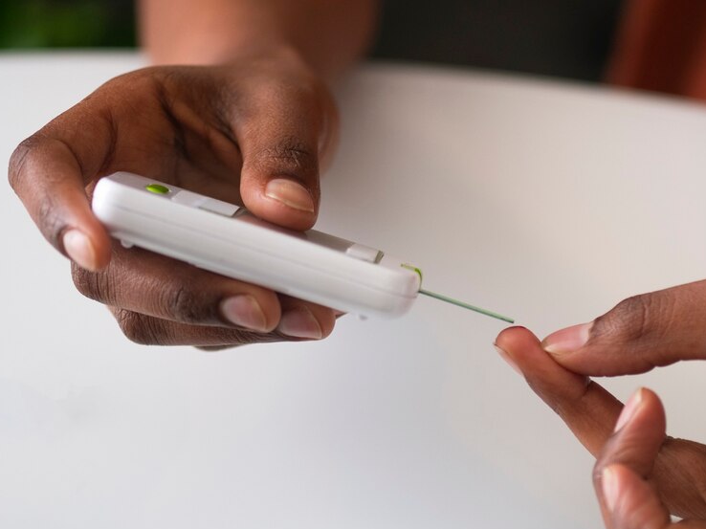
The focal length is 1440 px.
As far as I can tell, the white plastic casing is 389 mm from the camera.
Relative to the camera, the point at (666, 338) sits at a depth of 396 mm.
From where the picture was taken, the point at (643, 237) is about 535 mm away.
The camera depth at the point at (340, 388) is 472 mm.
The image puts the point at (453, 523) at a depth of 433 mm.
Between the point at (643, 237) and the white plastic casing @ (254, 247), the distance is 187 mm.
